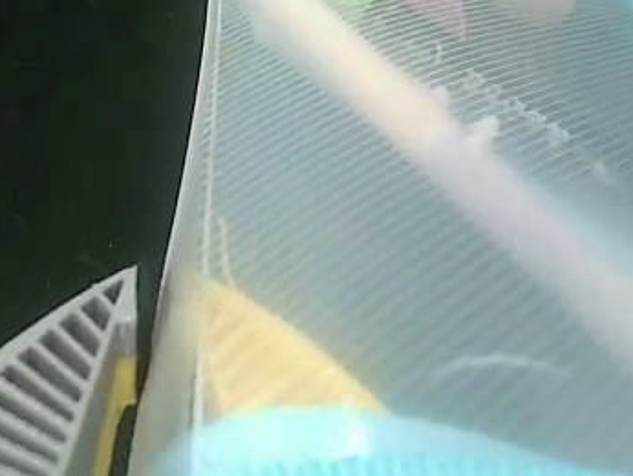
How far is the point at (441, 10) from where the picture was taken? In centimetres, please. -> 23.7 centimetres from the camera.
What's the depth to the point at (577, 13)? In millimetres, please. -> I'd say 242 millimetres.
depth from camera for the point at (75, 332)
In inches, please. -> It's roughly 4.7 inches from the lens.
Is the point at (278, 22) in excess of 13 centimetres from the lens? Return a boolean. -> true
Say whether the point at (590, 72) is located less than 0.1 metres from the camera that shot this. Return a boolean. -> false
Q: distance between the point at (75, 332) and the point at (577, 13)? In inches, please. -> Roughly 7.1 inches.
